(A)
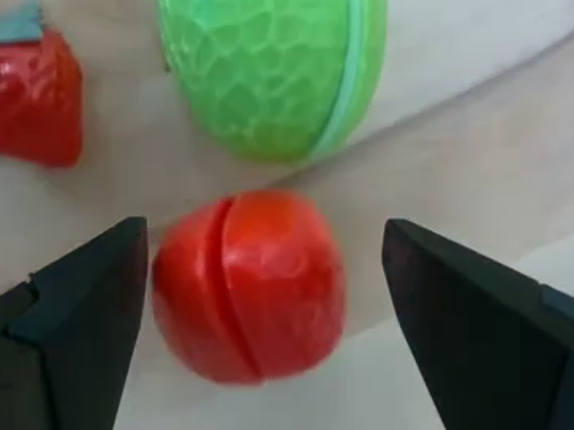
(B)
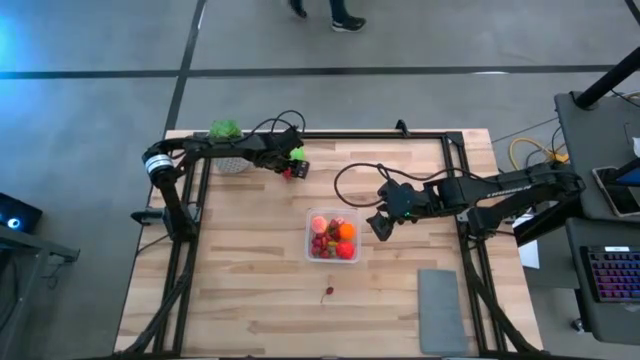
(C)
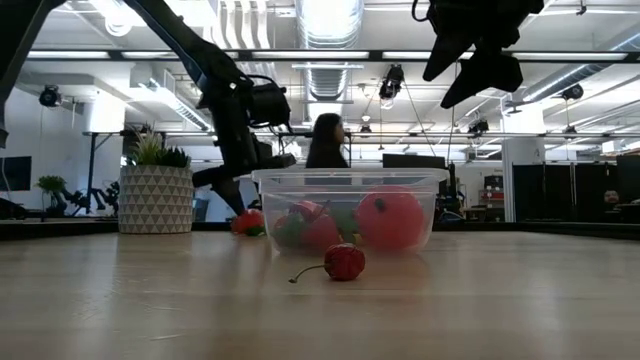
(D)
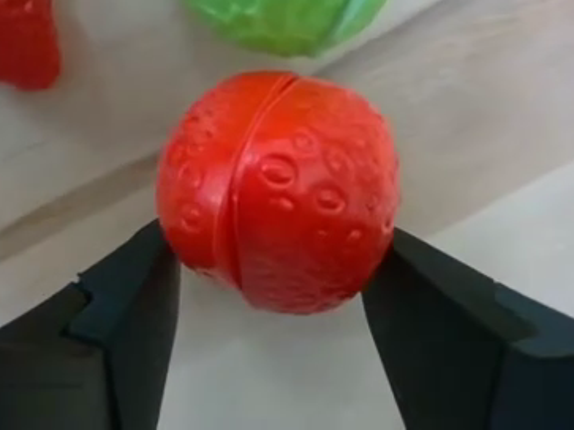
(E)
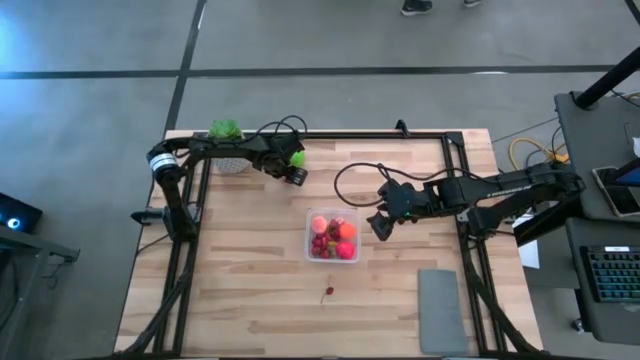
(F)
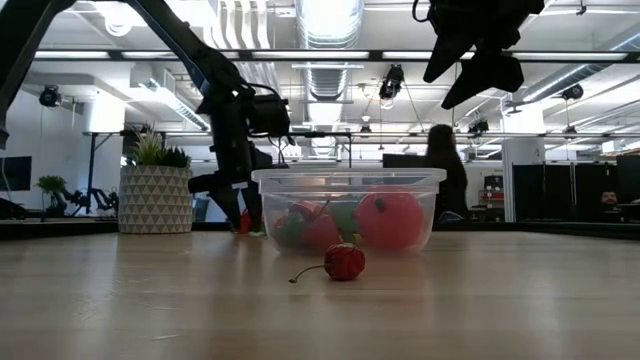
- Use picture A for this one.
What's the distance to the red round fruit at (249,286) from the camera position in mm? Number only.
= 102
